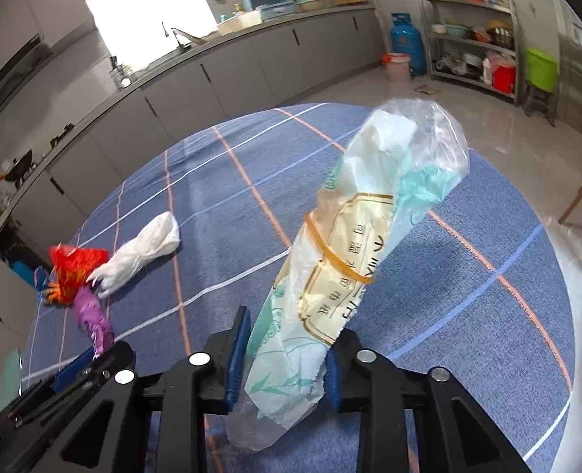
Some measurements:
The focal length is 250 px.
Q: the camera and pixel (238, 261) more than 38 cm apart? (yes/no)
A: no
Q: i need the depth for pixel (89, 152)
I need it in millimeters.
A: 1169 mm
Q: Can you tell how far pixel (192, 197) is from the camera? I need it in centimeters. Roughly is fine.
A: 26 cm
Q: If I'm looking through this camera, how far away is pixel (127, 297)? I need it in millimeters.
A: 192 mm
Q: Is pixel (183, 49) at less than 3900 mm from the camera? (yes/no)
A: yes
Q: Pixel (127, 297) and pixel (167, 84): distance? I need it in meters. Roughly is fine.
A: 1.65 m
